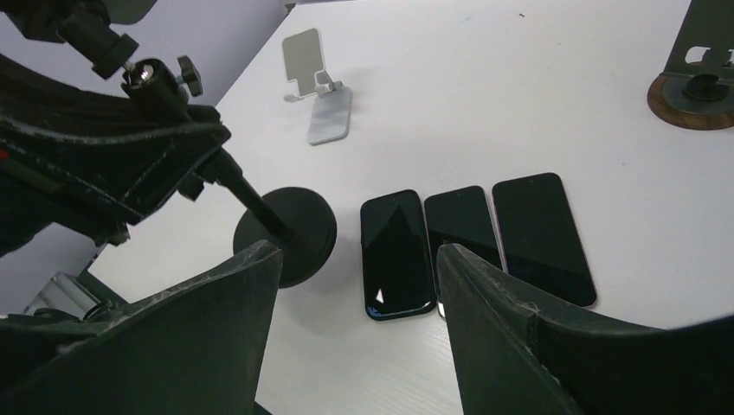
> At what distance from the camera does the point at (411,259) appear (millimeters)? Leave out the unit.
407
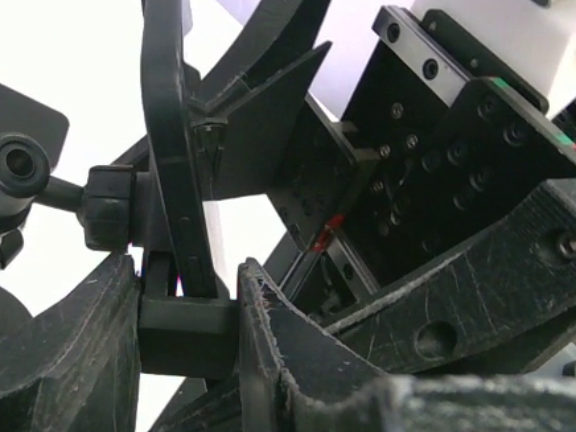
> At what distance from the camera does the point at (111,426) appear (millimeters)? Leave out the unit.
99
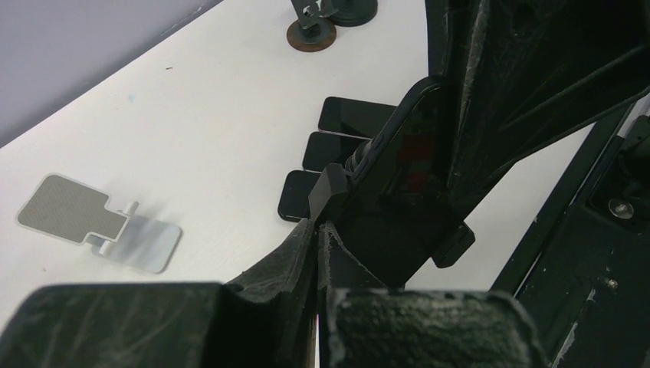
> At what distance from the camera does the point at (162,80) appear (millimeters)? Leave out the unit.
585
